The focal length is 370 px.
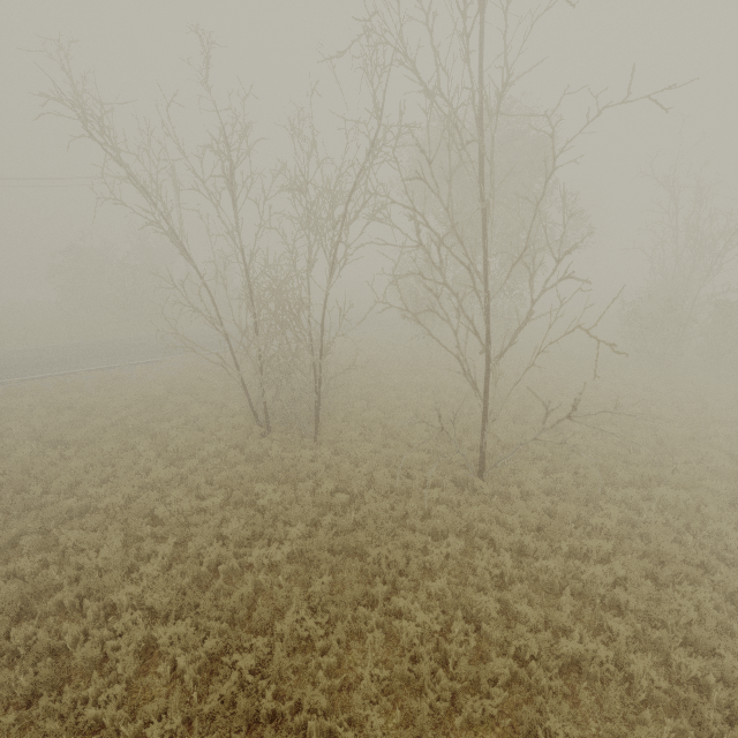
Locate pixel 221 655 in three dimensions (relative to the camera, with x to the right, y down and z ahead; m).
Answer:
(-2.66, 5.19, 6.69)

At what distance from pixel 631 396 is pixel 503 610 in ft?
41.0

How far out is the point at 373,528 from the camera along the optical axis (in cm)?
887

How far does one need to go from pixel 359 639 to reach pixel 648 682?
4.82 m

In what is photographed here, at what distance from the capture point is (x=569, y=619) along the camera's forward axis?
6.97m

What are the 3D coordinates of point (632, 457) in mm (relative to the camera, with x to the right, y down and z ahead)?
(8580, 2872, 12016)

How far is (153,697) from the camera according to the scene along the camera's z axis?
240 inches

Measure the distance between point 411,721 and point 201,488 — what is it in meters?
7.76

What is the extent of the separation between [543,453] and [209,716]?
11.1 metres

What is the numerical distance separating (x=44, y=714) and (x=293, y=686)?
3803 mm

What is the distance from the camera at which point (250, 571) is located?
838cm

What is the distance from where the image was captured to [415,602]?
284 inches

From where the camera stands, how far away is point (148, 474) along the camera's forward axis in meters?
11.7

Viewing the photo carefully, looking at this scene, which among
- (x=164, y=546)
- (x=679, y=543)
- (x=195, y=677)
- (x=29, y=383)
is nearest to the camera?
(x=195, y=677)

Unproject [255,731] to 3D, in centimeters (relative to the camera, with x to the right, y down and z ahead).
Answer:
(-174, 556, 565)

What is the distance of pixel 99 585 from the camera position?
7629mm

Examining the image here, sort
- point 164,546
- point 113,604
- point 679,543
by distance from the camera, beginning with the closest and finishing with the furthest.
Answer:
point 113,604 < point 164,546 < point 679,543

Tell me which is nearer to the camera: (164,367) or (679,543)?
(679,543)

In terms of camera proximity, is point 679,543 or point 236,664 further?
point 679,543

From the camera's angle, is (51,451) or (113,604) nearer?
(113,604)

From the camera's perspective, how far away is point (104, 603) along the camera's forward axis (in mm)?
7355

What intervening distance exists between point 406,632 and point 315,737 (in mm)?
2166
